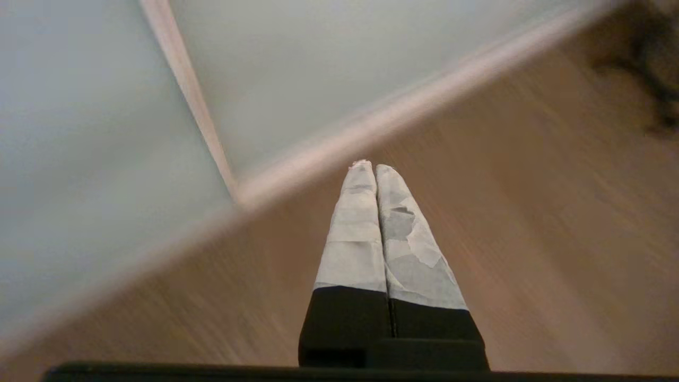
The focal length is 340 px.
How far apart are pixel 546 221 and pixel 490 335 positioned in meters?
0.38

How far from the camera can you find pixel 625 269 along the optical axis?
0.96 m

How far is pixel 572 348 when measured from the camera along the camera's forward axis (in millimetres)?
871

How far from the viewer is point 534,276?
0.94 m

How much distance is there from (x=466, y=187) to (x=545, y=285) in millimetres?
341

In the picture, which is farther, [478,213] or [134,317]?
[478,213]

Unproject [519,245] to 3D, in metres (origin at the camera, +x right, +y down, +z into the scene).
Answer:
(0.504, 0.151, 0.964)

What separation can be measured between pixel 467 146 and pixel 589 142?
43.0cm

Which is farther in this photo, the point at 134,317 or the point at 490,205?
the point at 490,205

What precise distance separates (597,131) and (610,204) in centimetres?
25.7

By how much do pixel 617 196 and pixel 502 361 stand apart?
0.64m

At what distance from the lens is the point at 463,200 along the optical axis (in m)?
0.99

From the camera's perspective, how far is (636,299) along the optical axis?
3.056 ft

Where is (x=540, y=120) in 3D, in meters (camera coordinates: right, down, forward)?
(0.664, -0.241, 1.133)

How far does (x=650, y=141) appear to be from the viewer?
3.426 feet

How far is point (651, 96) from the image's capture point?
1.02m

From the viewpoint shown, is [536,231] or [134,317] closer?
[134,317]

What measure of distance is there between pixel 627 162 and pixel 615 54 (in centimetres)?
34.8

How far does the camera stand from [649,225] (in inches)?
40.02

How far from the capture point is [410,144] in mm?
1045

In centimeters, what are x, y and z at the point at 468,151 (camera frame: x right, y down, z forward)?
(39.0, -12.8, 105.5)
